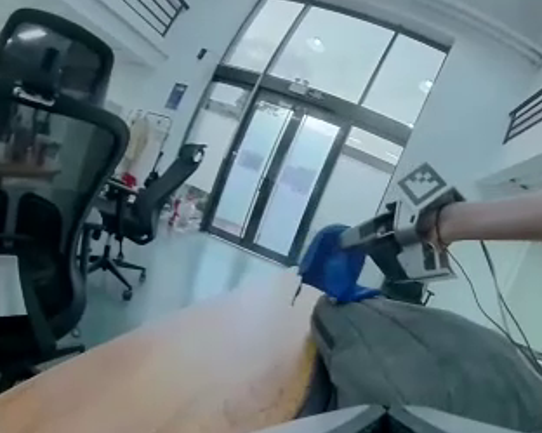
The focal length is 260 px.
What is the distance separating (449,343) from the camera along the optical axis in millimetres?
181

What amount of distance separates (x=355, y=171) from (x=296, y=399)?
4.09 metres

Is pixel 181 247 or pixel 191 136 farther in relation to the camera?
pixel 191 136

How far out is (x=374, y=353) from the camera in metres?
0.21

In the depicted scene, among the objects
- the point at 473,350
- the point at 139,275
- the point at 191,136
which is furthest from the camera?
the point at 191,136

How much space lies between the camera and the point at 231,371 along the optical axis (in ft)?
0.99

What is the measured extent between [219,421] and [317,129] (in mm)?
4462

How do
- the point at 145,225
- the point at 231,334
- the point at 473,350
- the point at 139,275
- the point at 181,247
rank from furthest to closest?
the point at 181,247 → the point at 139,275 → the point at 145,225 → the point at 231,334 → the point at 473,350

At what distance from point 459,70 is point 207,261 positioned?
460.5 cm

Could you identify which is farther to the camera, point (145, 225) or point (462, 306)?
point (462, 306)

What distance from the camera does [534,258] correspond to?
264.9 cm

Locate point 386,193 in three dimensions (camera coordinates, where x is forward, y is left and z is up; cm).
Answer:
(365.5, -164.7, 38.4)

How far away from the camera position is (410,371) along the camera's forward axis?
0.16 meters

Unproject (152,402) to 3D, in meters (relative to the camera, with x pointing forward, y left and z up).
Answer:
(0.224, 0.128, -0.164)

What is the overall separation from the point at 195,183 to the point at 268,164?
1355 mm

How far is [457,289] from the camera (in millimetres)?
3033

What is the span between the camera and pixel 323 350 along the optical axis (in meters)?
0.31

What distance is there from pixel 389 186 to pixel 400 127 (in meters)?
1.02

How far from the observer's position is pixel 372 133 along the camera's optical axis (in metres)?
3.98

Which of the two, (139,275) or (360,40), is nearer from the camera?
(139,275)

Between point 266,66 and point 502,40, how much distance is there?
397.4cm

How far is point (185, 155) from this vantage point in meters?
2.24

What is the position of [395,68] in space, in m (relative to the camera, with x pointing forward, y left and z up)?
(3.940, -1.831, 2.581)
